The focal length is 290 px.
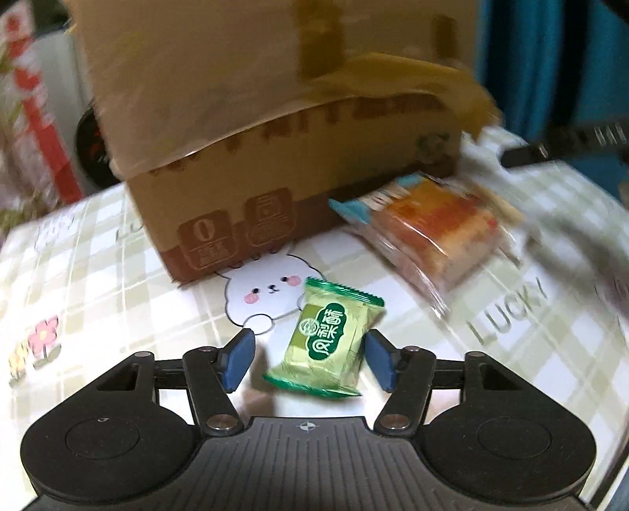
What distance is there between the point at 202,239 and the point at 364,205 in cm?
10.4

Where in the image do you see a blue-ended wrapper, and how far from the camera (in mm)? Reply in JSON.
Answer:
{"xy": [432, 232], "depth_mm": 159}

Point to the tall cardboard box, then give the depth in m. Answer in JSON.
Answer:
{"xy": [274, 117], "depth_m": 0.141}

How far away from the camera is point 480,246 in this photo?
0.163 meters

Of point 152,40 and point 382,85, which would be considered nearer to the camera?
point 152,40

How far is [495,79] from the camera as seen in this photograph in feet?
1.470

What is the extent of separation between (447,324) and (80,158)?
132.4 centimetres

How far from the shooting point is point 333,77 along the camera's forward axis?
13.7cm

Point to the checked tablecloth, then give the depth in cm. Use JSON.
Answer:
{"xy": [117, 275], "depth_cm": 20.0}

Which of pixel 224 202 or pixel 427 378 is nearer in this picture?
pixel 427 378

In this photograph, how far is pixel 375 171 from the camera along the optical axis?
0.201 meters

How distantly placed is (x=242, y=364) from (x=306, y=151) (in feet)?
0.405

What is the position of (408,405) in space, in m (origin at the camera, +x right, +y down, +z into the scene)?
(0.026, 0.036, 0.065)

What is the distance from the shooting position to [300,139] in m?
0.158

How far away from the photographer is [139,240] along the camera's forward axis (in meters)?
0.229

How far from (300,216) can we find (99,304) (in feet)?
0.550

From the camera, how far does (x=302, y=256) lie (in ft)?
0.673

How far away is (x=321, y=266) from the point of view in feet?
0.649

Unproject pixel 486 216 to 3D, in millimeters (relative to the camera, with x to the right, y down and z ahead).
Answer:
(121, -33, 168)

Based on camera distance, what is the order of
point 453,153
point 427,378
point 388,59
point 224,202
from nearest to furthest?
point 427,378, point 388,59, point 224,202, point 453,153

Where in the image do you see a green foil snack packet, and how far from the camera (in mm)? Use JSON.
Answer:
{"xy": [326, 342], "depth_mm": 133}
